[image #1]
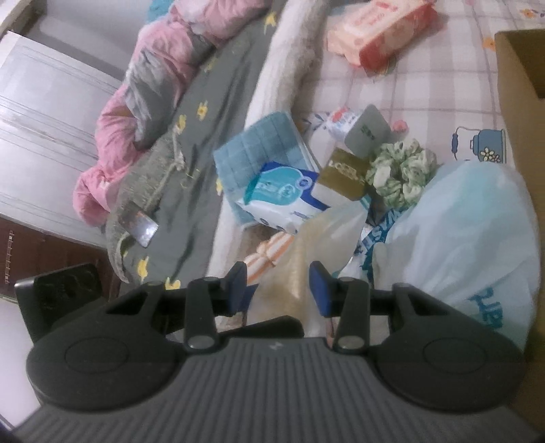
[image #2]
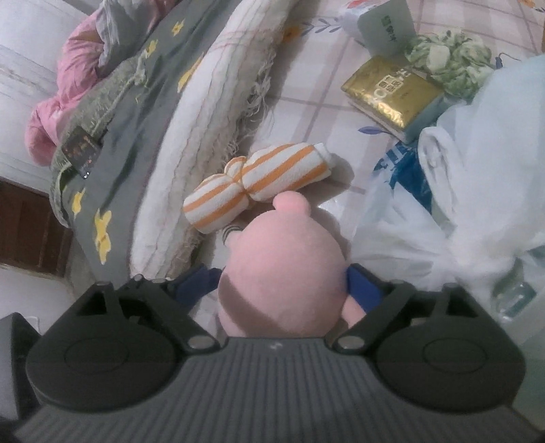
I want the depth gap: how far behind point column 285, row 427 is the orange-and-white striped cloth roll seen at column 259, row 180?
The orange-and-white striped cloth roll seen at column 259, row 180 is 17.4cm farther back.
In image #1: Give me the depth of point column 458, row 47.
Approximately 24.6cm.
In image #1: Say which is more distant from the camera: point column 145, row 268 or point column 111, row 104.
Point column 111, row 104 lies farther out.
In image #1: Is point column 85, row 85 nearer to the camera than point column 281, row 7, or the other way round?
Point column 281, row 7 sits closer.
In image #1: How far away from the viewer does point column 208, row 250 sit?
Its depth is about 37.5cm.
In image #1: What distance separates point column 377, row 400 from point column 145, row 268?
About 60.1cm.
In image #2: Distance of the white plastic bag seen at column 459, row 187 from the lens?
Approximately 9.7cm.
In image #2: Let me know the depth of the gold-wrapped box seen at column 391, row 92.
17.6cm or so.
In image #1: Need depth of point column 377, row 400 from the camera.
Point column 377, row 400 sits about 3.8cm away.
